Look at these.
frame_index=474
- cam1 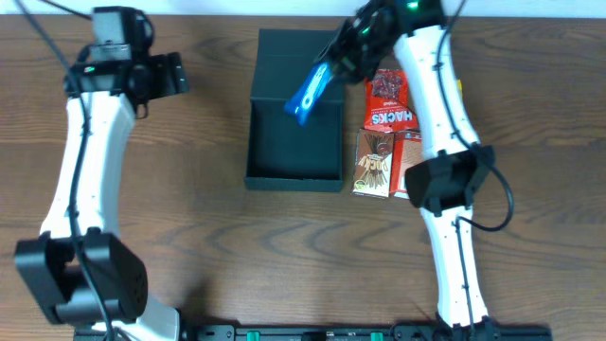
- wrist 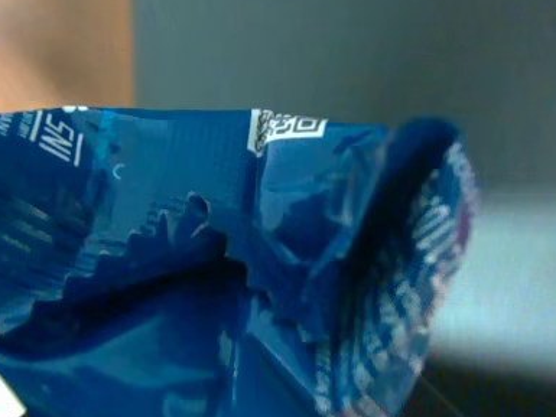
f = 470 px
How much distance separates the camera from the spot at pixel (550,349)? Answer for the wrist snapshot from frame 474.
250 mm.

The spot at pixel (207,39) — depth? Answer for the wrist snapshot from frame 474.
270 mm.

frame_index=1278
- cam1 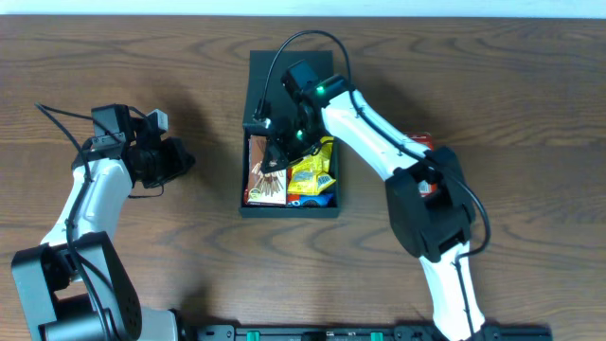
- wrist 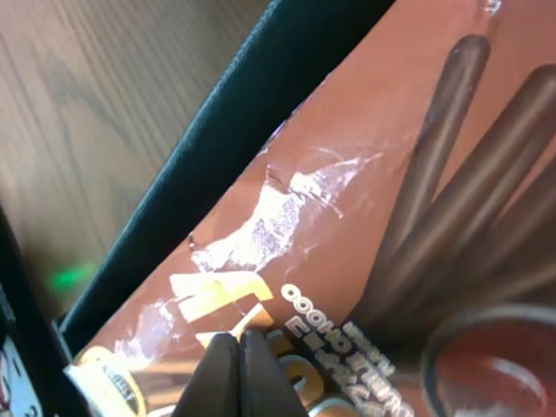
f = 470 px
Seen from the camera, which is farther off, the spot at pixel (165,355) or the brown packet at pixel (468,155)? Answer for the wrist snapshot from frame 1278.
The spot at pixel (165,355).

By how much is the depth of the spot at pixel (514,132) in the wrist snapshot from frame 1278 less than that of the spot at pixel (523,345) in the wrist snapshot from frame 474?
187 mm.

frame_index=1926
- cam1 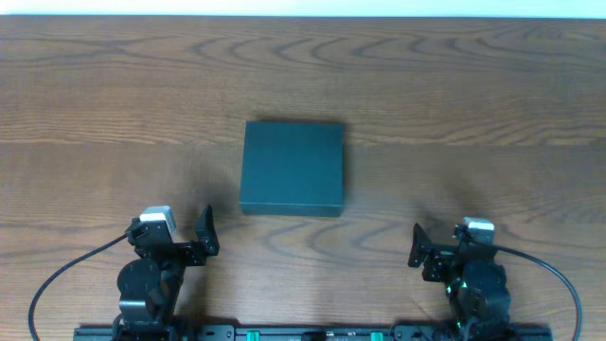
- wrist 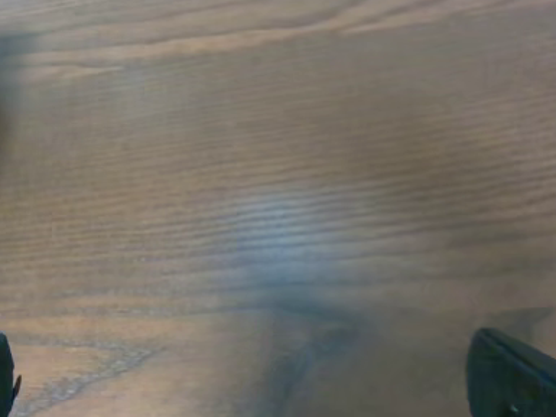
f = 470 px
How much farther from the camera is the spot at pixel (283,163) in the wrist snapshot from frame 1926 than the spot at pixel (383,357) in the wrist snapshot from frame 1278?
153 mm.

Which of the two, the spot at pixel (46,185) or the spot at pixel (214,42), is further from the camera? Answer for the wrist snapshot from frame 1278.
The spot at pixel (46,185).

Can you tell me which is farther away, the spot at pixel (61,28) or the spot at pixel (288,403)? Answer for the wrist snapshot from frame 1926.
The spot at pixel (61,28).

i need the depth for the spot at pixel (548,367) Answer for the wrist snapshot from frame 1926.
79 mm.

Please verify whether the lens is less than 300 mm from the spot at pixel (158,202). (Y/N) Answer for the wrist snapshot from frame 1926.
Y.

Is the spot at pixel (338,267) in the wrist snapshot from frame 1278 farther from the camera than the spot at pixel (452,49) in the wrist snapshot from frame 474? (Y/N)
N.

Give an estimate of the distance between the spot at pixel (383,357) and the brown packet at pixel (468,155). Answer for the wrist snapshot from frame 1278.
40 mm.

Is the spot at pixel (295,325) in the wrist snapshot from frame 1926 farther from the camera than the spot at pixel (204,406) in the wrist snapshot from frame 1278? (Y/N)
Y.

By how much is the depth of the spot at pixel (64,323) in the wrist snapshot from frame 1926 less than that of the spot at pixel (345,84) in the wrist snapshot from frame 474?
33 mm.

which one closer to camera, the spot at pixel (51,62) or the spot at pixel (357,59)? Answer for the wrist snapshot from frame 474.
The spot at pixel (357,59).

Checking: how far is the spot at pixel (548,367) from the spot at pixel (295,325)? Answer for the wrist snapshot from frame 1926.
127 mm.

